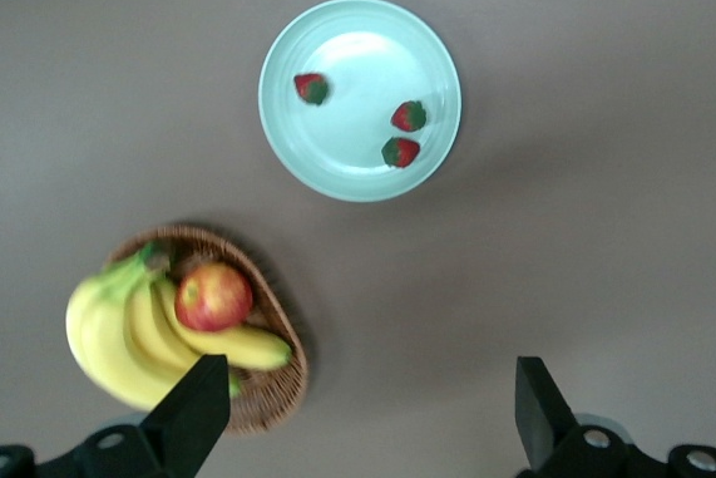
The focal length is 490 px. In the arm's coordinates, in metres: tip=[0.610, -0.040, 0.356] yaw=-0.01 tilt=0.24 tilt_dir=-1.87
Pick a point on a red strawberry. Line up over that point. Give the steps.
Red strawberry: pixel (399, 151)
Spot straight below the gripper: (418, 135)
Error right in the picture: about -0.017 m
Error up in the picture: about -0.010 m
Picture right, in the arm's axes = (cos(yaw), sin(yaw)) = (cos(-0.01), sin(-0.01)) = (1.000, -0.010)
Picture up, in the arm's axes = (-sin(yaw), cos(yaw)) = (0.010, 1.000)
Move = error right * picture right + error up * picture up = -0.017 * (1.000, -0.010) + (-0.010) * (0.010, 1.000) = (-0.017, -0.010) m
Target = tip + move = (0.610, -0.040) + (-0.017, -0.010) = (0.593, -0.050) m
Distance to move = sqrt((-0.017)^2 + (-0.010)^2) = 0.01972 m
Lined up already (within 0.02 m)? 0.01972 < 0.02, so yes
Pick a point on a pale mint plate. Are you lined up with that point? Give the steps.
Pale mint plate: pixel (380, 58)
Spot straight below the gripper: (418, 135)
Error right in the picture: about -0.036 m
Error up in the picture: about 0.078 m
Picture right, in the arm's axes = (cos(yaw), sin(yaw)) = (cos(-0.01), sin(-0.01)) = (1.000, -0.010)
Picture up, in the arm's axes = (-sin(yaw), cos(yaw)) = (0.010, 1.000)
Move = error right * picture right + error up * picture up = -0.036 * (1.000, -0.010) + 0.078 * (0.010, 1.000) = (-0.035, 0.078) m
Target = tip + move = (0.610, -0.040) + (-0.035, 0.078) = (0.575, 0.038) m
Distance to move = sqrt((-0.035)^2 + 0.078^2) = 0.085 m
Lined up (within 0.02 m)? 0.085 >= 0.02, so no
